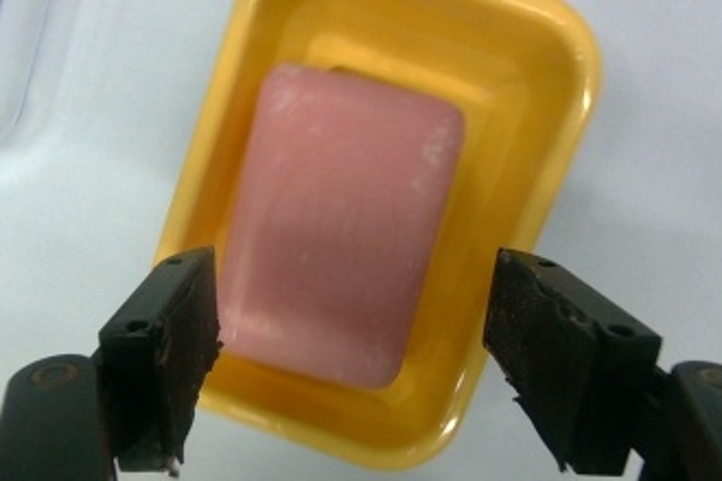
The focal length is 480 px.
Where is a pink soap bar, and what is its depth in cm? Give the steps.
Location: (340, 219)
Endpoints: (291, 371), (371, 80)
Span in the image = √((371 − 291)² + (371 − 80)²) = 302 px
Physical span ≈ 7.6 cm
Distance = focal length × physical span / span in the image = 480 × 7.6 / 302 = 12.1 cm
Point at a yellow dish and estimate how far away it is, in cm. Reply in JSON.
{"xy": [543, 165], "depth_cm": 11.7}
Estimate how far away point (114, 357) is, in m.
0.069
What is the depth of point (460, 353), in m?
0.129
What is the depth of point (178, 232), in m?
0.126
